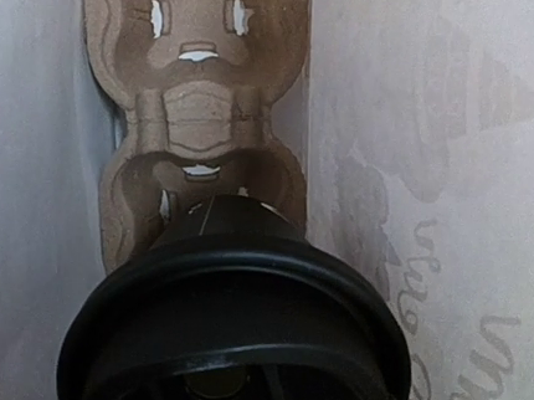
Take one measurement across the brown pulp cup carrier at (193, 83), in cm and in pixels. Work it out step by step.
Real size ≈ 8.5 cm
Edges: (105, 89), (296, 78)
Size in pixels = √((296 - 105)² + (89 - 78)²) = 191 px
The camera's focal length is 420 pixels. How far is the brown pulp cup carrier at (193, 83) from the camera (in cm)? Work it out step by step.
Depth = focal length · real size / size in pixels = 420 · 8.5 / 191 = 18.7 cm
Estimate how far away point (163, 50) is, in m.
0.176
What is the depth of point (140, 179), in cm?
19.6
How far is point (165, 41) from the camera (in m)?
0.176
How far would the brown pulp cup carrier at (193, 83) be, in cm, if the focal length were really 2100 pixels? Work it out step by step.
Depth = focal length · real size / size in pixels = 2100 · 8.5 / 191 = 93.5 cm
